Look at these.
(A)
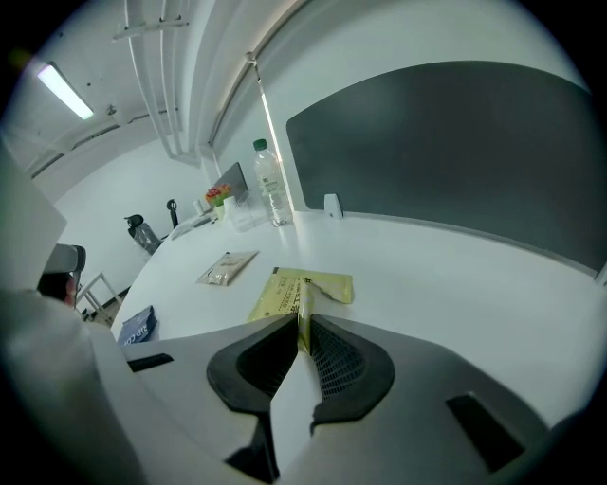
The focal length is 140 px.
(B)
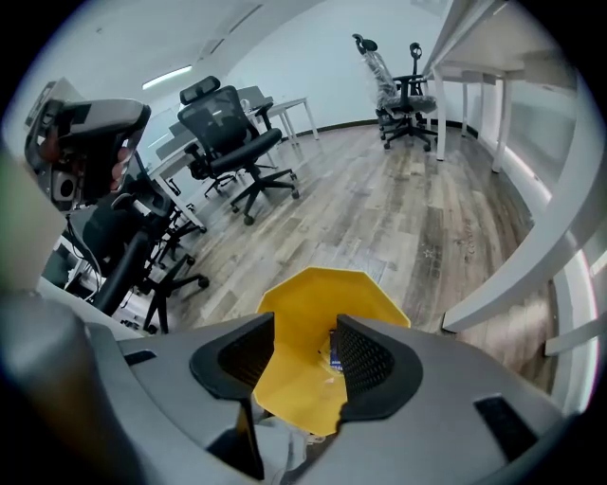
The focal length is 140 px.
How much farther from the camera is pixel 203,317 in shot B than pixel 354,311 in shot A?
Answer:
47.7 centimetres.
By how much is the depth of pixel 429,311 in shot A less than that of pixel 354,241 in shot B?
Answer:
49.5 centimetres.
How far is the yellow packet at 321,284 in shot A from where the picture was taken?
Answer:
About 15.4 centimetres.
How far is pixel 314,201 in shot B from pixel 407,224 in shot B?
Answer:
About 55.2 centimetres.
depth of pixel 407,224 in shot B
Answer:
About 54.3 centimetres.
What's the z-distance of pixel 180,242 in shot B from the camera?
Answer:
About 137.6 centimetres.
